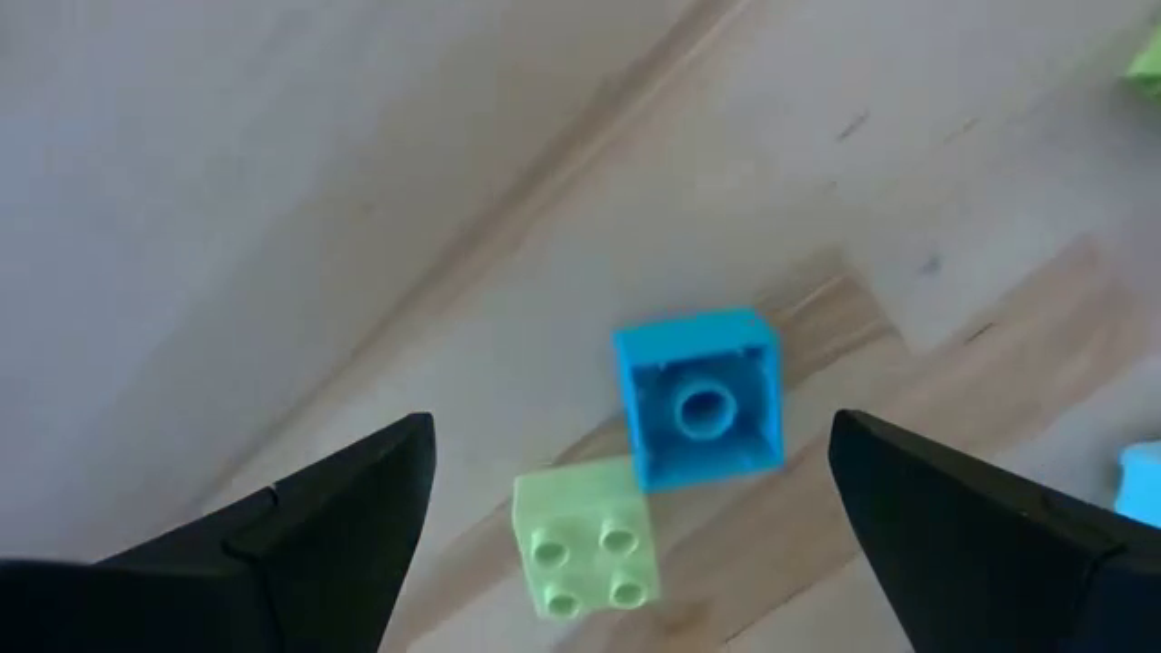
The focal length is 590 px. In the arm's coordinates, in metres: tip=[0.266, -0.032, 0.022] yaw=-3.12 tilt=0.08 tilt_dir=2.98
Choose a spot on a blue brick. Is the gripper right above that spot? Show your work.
Blue brick: at (699, 399)
Spot straight below the gripper: (628, 397)
Offset right in the picture ~ 0.016 m
Offset up in the picture ~ -0.002 m
Picture right, in the arm's axes = (cos(yaw), sin(yaw)) = (cos(-3.12), sin(-3.12)) = (-1.000, -0.022)
Picture up, in the arm's axes = (-sin(yaw), cos(yaw)) = (0.022, -1.000)
Move = offset right * picture right + offset up * picture up = 0.016 * (-1.000, -0.022) + (-0.002) * (0.022, -1.000) = (-0.016, 0.002) m
Goal = tip + move = (0.266, -0.032) + (-0.016, 0.002) = (0.250, -0.030) m
Length of the move = sqrt((-0.016)**2 + 0.002**2) = 0.016 m
Lined up (within 0.02 m)? 0.016 < 0.02, so yes
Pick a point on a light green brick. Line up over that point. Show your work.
Light green brick: at (585, 541)
Spot straight below the gripper: (628, 397)
Offset right in the picture ~ -0.009 m
Offset up in the picture ~ -0.038 m
Picture right, in the arm's axes = (cos(yaw), sin(yaw)) = (cos(-3.12), sin(-3.12)) = (-1.000, -0.022)
Picture up, in the arm's axes = (-sin(yaw), cos(yaw)) = (0.022, -1.000)
Move = offset right * picture right + offset up * picture up = -0.009 * (-1.000, -0.022) + (-0.038) * (0.022, -1.000) = (0.008, 0.038) m
Goal = tip + move = (0.266, -0.032) + (0.008, 0.038) = (0.274, 0.006) m
Length of the move = sqrt(0.008**2 + 0.038**2) = 0.039 m
Lined up already (within 0.02 m)? 0.039 >= 0.02, so no
